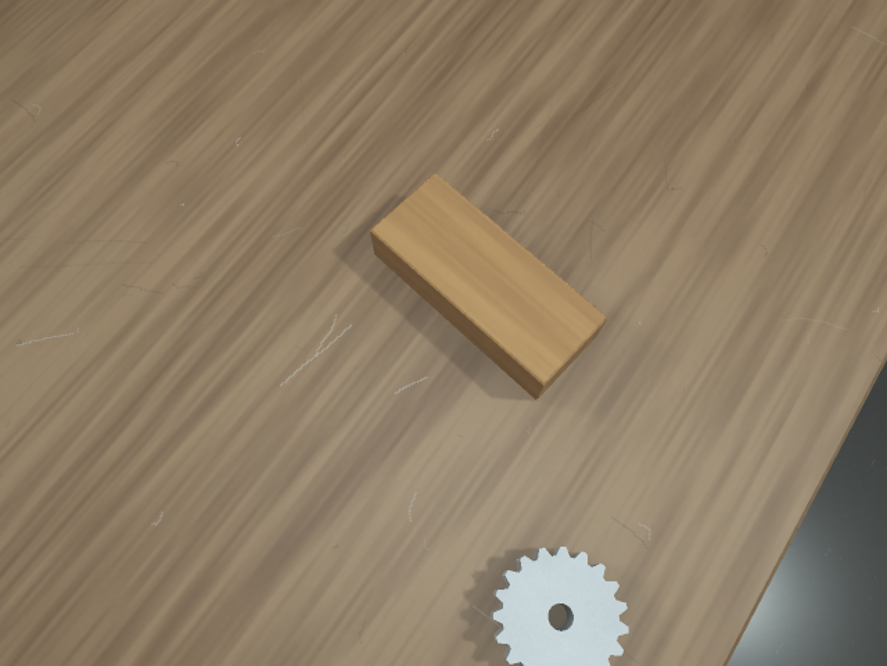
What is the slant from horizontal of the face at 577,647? 0 degrees
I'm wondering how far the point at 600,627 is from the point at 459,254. 154 mm
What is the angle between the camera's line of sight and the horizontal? 70 degrees
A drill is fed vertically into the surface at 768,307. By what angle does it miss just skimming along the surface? 90 degrees
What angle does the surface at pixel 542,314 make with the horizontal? 0 degrees
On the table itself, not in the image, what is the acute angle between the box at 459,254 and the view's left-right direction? 44 degrees
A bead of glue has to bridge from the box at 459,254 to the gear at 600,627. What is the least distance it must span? 60 mm
